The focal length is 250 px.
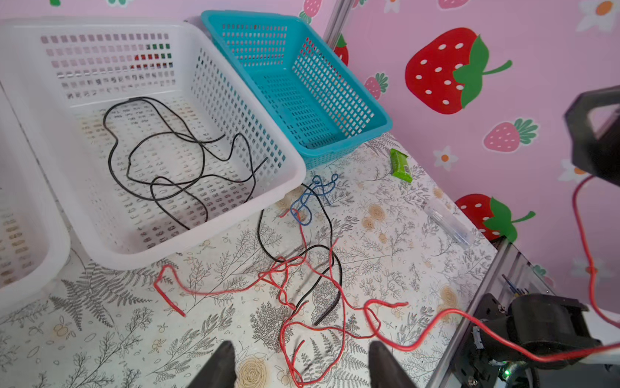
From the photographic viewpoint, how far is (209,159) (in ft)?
1.395

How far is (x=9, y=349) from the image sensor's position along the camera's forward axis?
23.1 centimetres

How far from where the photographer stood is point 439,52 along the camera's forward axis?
601mm

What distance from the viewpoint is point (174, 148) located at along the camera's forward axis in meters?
0.411

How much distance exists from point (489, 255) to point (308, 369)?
494 millimetres

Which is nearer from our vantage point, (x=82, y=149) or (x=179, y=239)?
(x=179, y=239)

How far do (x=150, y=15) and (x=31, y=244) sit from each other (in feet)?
1.254

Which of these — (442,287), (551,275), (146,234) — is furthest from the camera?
(551,275)

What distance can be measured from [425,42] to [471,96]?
160 millimetres

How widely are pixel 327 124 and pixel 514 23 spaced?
39.0 cm

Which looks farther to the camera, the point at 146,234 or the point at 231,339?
the point at 146,234

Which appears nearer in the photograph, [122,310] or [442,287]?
[122,310]

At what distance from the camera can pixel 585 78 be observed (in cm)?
46.0

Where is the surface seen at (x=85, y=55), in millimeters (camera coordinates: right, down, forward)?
(-306, -176, 345)

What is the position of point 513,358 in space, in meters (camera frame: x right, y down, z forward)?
(0.317, 0.240, 0.381)

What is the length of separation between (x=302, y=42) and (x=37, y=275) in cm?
60.2

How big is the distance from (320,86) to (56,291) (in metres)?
0.568

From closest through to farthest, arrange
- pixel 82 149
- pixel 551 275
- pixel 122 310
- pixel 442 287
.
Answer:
pixel 122 310, pixel 82 149, pixel 442 287, pixel 551 275

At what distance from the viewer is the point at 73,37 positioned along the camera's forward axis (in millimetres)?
330

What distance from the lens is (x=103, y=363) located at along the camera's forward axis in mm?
250

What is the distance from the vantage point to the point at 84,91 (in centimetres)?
36.2

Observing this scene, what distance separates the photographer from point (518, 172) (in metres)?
0.569

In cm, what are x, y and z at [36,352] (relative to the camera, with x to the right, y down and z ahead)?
(-27.6, 14.9, 23.7)
